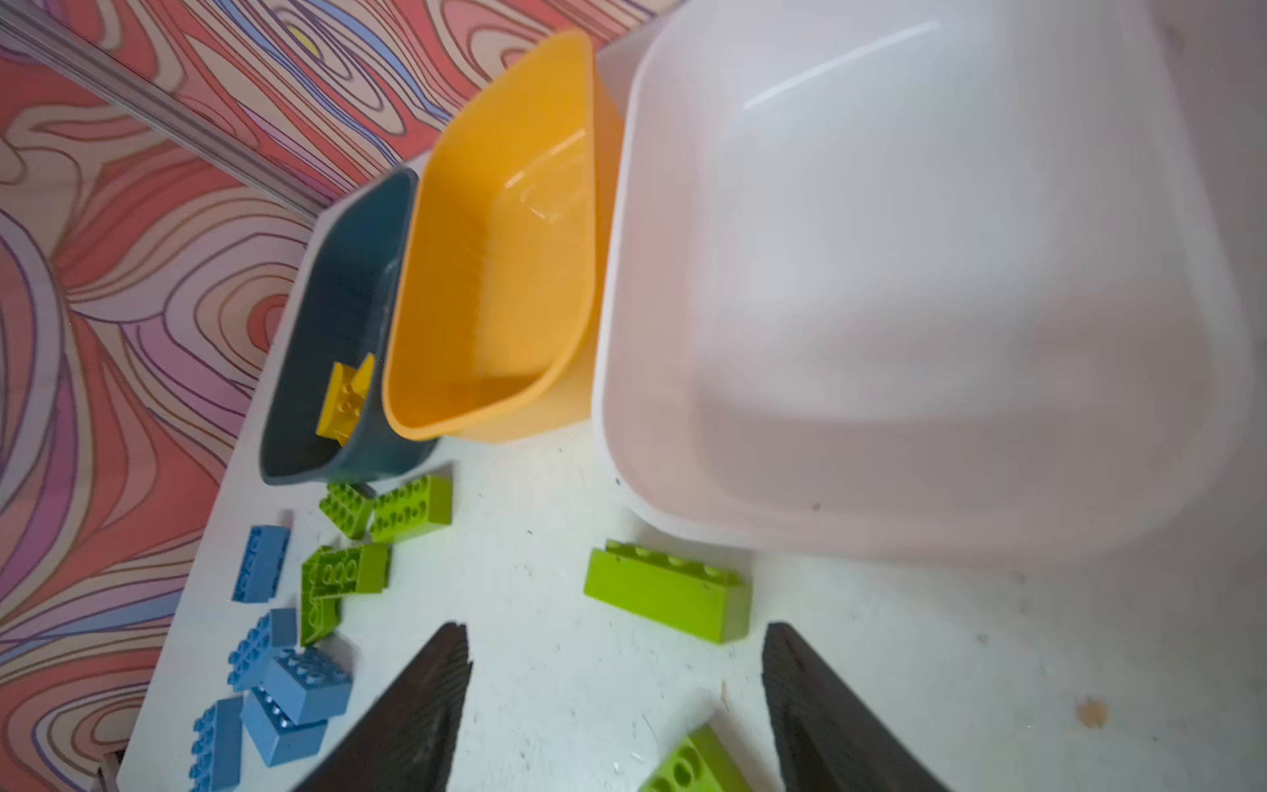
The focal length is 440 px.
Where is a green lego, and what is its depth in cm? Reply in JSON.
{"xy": [697, 598], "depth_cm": 16.8}
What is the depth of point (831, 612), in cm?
16.9
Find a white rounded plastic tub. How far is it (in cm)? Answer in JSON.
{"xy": [926, 342], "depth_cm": 17.6}
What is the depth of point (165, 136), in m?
0.59
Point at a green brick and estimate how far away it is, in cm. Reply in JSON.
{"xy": [350, 570], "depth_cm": 32.4}
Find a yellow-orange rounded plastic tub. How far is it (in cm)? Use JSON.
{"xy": [499, 301], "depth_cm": 34.5}
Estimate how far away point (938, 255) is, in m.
0.18
